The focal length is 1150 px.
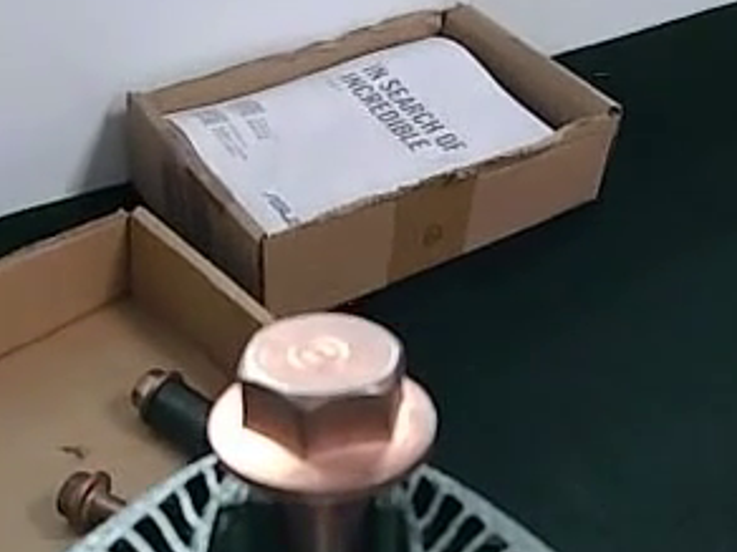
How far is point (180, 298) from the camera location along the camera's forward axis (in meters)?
0.460

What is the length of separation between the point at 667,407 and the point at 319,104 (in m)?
0.216

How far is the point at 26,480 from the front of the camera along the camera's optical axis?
405mm

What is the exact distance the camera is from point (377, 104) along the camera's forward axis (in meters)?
0.552

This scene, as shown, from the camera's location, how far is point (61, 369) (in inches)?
17.56

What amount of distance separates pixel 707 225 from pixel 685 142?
0.073 m

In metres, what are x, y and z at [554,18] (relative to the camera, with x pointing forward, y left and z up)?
(0.666, -0.108, 0.150)

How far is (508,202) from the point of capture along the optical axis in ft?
1.711

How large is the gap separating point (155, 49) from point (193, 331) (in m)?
0.138

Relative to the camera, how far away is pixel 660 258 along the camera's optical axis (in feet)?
1.740

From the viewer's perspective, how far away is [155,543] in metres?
0.111

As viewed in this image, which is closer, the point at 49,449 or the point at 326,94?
the point at 49,449

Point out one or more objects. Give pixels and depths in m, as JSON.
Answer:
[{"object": "printed booklet", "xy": [367, 127], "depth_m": 0.537}, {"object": "copper bolt", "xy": [321, 457], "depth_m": 0.116}]

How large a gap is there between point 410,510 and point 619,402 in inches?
13.98

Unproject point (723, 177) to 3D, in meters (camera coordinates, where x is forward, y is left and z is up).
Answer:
(0.592, -0.184, 0.051)

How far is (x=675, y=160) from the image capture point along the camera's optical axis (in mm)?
596
